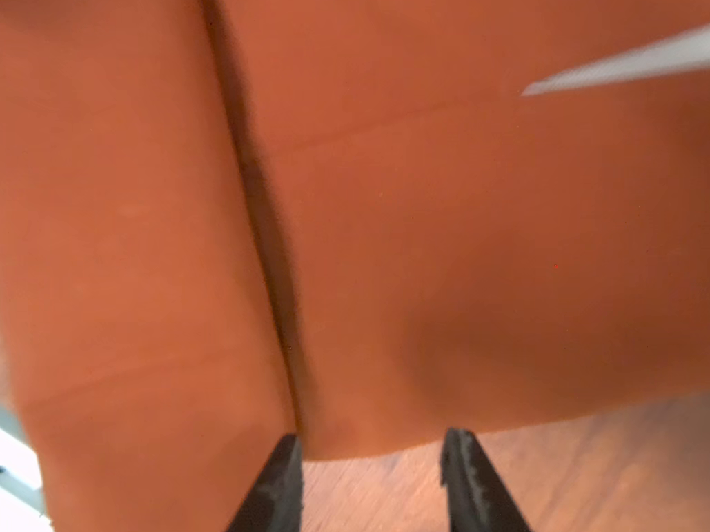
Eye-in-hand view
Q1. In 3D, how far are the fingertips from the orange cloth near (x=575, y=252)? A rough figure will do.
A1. Around 10 cm, I'd say.

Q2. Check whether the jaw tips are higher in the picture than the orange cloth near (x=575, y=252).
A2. No.

